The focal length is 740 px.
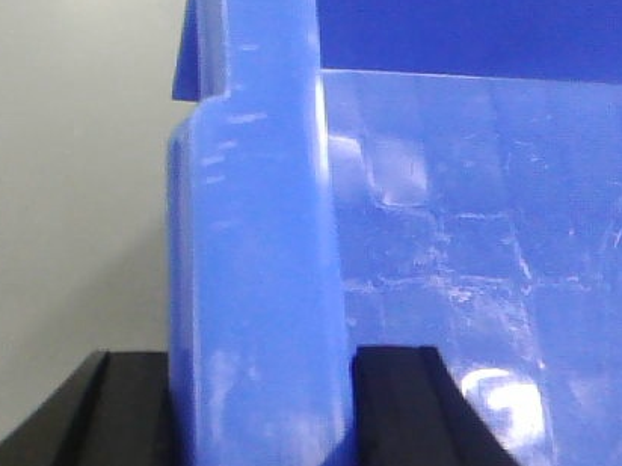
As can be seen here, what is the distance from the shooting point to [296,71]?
10.5 centimetres

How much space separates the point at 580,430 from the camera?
29.7 centimetres

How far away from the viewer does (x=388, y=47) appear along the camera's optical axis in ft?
0.998

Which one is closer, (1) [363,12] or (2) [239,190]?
(2) [239,190]

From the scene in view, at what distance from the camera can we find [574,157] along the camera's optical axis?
33.2 cm

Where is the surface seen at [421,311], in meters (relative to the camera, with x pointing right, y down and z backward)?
(0.042, 0.030, -0.291)

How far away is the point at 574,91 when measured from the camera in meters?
0.343

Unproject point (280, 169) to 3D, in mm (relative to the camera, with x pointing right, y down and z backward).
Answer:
(-4, -9, -100)

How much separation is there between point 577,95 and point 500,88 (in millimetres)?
36

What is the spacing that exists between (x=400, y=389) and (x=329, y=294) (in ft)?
0.052

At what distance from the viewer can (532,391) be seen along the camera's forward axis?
29.9 cm

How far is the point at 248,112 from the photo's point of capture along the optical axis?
101 mm

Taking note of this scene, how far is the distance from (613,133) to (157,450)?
30.6 centimetres

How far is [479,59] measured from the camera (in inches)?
12.54

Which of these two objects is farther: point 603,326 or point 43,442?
point 603,326

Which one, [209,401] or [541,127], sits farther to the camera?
[541,127]

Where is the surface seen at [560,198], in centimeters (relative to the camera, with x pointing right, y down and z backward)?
(10.4, -1.5, -32.3)

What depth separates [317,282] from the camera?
3.77 inches

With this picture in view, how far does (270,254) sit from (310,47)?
0.032 m

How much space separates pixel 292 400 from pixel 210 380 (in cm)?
1.0

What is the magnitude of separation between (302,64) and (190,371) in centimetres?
4.6
